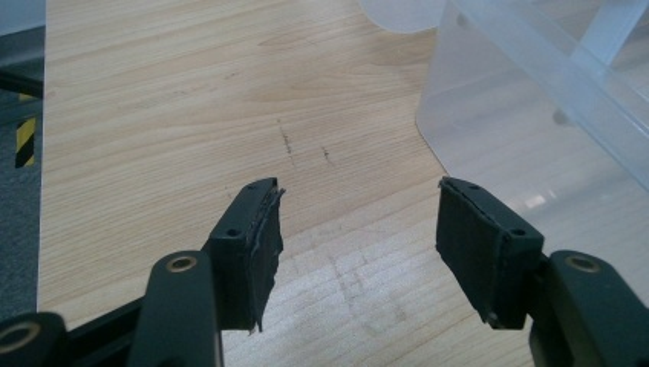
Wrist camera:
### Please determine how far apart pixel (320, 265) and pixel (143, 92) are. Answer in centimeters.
18.2 centimeters

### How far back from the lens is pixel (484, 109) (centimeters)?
15.4 centimeters

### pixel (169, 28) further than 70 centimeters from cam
no

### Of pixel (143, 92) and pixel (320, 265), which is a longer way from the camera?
pixel (143, 92)

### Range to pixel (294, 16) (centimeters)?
27.9 centimeters

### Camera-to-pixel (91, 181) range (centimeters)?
20.3 centimeters

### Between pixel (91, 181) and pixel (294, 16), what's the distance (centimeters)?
19.8 centimeters

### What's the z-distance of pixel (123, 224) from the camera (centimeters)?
18.9 centimeters

